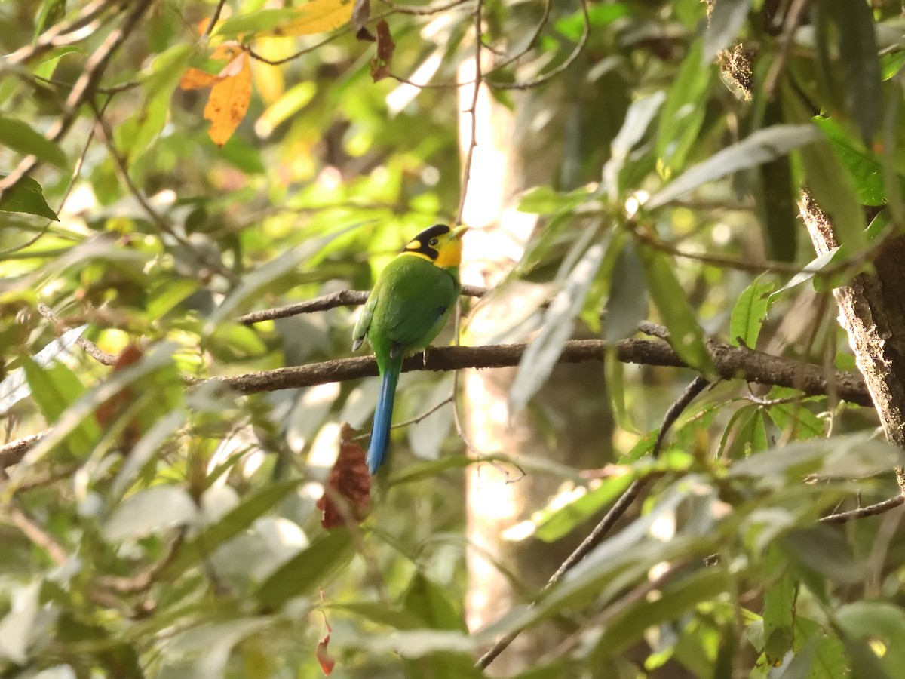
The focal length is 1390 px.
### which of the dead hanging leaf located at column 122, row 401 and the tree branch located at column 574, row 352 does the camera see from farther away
the tree branch

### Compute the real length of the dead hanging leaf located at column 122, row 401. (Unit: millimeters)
approximately 89mm

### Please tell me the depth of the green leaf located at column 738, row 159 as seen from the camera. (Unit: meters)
approximately 1.051m

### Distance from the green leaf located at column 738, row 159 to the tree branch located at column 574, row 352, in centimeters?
approximately 46.3cm

